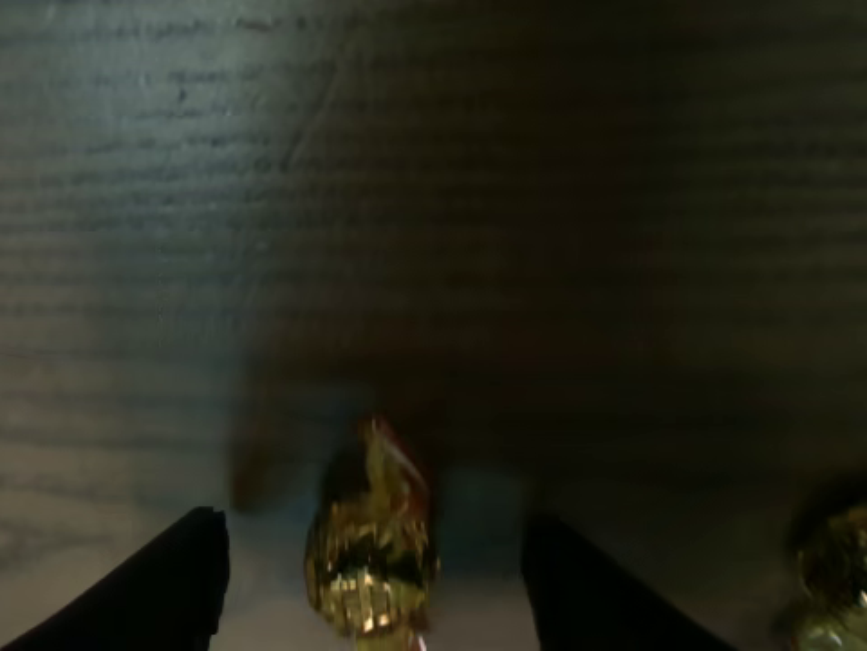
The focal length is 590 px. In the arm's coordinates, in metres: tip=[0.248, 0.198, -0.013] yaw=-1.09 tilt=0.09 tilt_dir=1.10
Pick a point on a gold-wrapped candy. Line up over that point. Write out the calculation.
Gold-wrapped candy: at (372, 561)
Spot straight below the gripper: (385, 512)
Error right in the picture: about 0.000 m
Error up in the picture: about 0.004 m
Picture right, in the arm's axes = (cos(yaw), sin(yaw)) = (cos(-1.09), sin(-1.09)) = (0.462, -0.887)
Picture up, in the arm's axes = (-sin(yaw), cos(yaw)) = (0.887, 0.462)
Move = error right * picture right + error up * picture up = 0.000 * (0.462, -0.887) + 0.004 * (0.887, 0.462) = (0.004, 0.002) m
Goal = tip + move = (0.248, 0.198) + (0.004, 0.002) = (0.252, 0.200) m
Length of the move = sqrt(0.004^2 + 0.002^2) = 0.004 m
Lined up before moving (within 0.02 m)? 0.004 < 0.02, so yes
